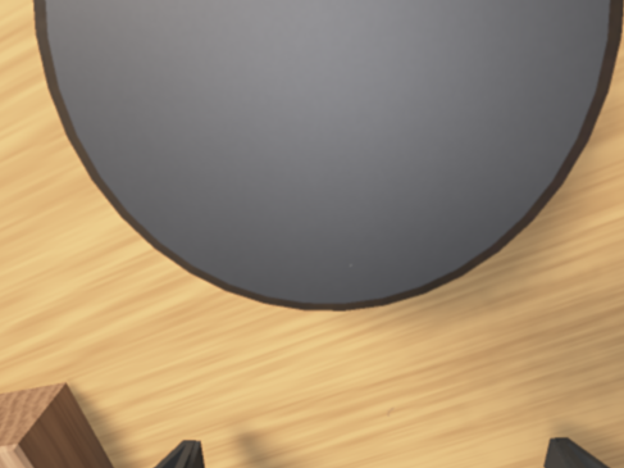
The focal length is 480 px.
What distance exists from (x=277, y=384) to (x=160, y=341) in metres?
0.034

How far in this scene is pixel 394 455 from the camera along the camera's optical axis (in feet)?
0.465

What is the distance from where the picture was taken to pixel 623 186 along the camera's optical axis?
10.8 cm

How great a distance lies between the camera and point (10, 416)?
12.6 cm

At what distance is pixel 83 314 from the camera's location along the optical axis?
0.128m

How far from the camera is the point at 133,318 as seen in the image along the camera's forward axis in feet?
0.420

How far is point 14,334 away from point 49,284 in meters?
0.020

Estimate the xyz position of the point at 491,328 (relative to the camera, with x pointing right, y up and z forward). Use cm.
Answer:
(4.7, -2.5, 12.4)

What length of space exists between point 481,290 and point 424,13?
0.244 ft

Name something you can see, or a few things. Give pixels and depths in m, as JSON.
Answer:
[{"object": "can", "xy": [328, 107], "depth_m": 0.071}]

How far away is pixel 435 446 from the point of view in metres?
0.140

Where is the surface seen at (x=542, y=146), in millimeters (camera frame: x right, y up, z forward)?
(34, 13, 72)

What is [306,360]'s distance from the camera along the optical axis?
0.130 meters

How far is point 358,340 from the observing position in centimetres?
12.7
